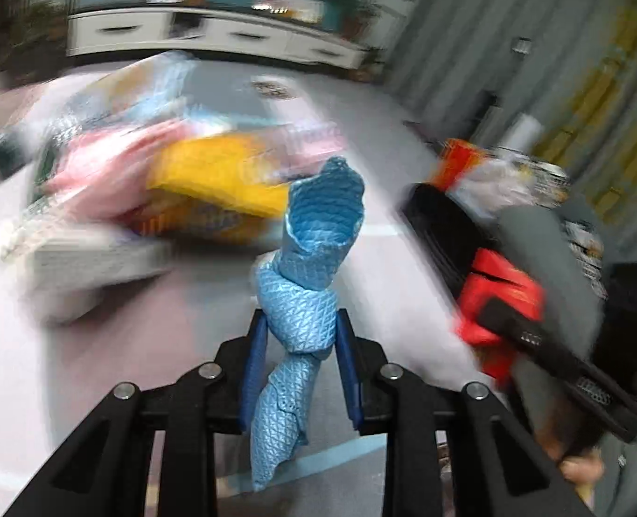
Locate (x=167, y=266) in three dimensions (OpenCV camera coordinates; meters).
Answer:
(-0.122, 0.007, 0.211)

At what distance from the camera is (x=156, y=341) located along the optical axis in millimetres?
176

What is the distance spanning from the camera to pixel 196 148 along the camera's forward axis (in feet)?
0.528

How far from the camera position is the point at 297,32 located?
1486 mm

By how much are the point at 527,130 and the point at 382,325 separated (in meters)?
1.787

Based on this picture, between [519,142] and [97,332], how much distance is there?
199.6 cm

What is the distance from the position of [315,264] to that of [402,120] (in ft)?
7.210

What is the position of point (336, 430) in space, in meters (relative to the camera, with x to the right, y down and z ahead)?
(0.016, 0.132, 0.192)

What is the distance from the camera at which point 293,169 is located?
0.296m

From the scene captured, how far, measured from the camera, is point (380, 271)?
0.303 m

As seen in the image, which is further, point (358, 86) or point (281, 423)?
point (358, 86)

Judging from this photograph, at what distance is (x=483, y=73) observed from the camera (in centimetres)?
155.5

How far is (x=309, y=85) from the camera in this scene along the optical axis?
5.406 feet

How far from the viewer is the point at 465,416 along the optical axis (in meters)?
0.067

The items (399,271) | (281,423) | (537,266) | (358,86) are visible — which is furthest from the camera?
(358,86)

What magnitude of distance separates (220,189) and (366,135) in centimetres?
150.0

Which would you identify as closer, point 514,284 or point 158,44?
point 514,284

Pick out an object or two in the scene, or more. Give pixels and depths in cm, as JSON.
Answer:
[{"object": "knotted blue wrapper", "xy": [311, 282], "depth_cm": 11.7}]
